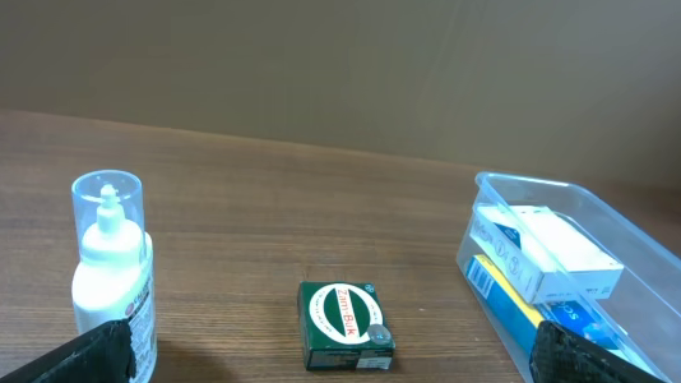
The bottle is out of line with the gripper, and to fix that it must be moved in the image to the right.
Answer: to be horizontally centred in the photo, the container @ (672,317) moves left.
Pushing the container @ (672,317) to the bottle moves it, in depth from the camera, closer
